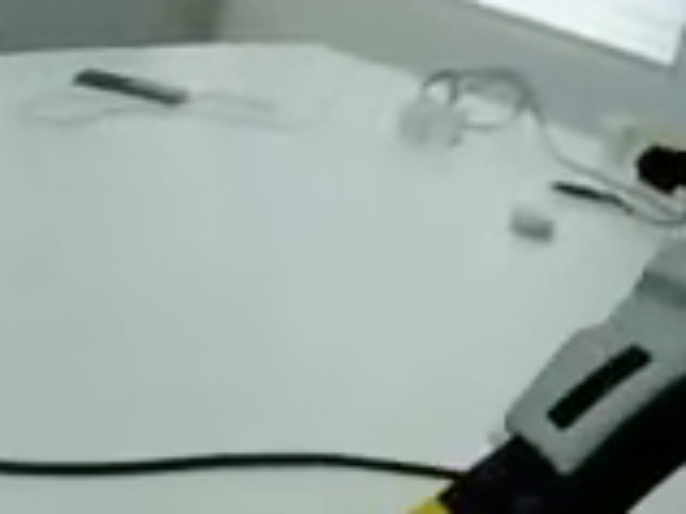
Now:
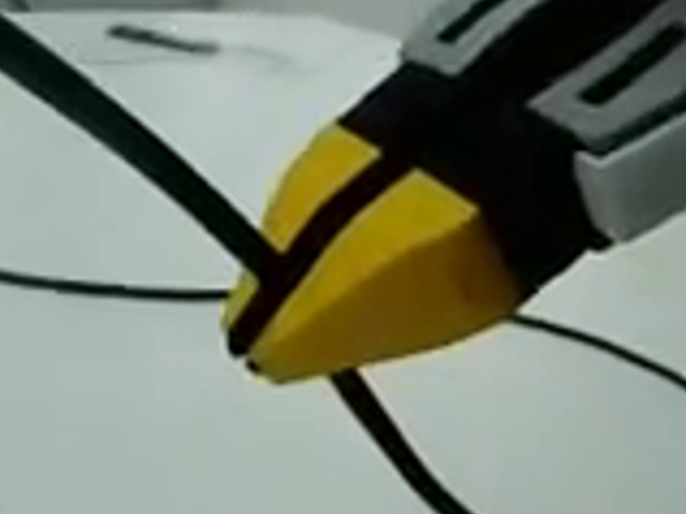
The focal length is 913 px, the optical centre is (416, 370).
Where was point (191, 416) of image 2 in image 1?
out of view
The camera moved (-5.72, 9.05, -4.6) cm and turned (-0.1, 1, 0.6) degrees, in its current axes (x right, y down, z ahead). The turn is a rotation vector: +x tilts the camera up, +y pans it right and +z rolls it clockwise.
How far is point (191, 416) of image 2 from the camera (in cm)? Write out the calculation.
Match in image 1: out of view, so can't triangulate
Estimated depth ~ 39.7 cm
